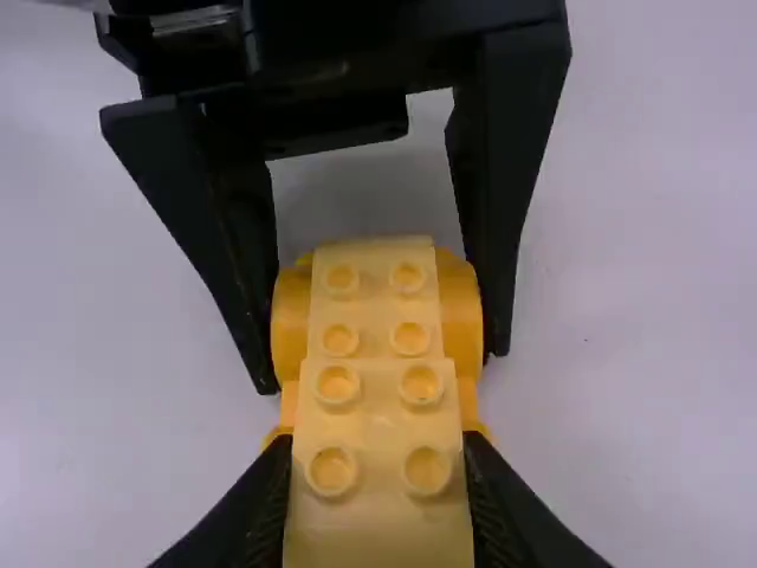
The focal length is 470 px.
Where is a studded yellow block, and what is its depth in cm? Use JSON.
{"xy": [376, 322], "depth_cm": 10.6}
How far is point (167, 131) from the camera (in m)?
0.096
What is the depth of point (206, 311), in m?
0.158
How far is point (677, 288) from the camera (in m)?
0.154
